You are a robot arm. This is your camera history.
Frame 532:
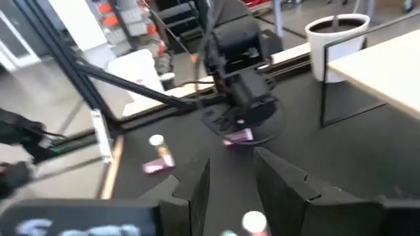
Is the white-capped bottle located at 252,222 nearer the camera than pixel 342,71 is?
Yes
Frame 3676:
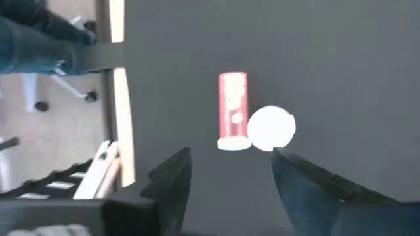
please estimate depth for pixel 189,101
21cm
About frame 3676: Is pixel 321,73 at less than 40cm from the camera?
Yes
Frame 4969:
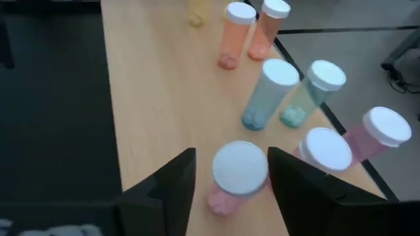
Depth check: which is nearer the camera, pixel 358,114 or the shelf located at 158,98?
The shelf located at 158,98
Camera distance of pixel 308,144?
12cm
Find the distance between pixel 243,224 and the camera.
15cm
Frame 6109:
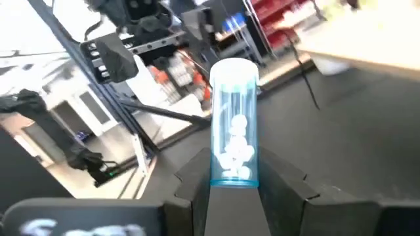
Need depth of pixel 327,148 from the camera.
35cm
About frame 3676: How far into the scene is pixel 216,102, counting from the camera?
20cm
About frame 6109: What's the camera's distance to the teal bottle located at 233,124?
10cm
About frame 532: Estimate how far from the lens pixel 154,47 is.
267cm
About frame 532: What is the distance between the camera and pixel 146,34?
274cm
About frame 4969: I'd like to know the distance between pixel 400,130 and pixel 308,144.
6cm
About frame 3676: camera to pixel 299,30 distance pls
18cm
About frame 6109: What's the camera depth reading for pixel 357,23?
33cm
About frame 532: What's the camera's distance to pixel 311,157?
40cm
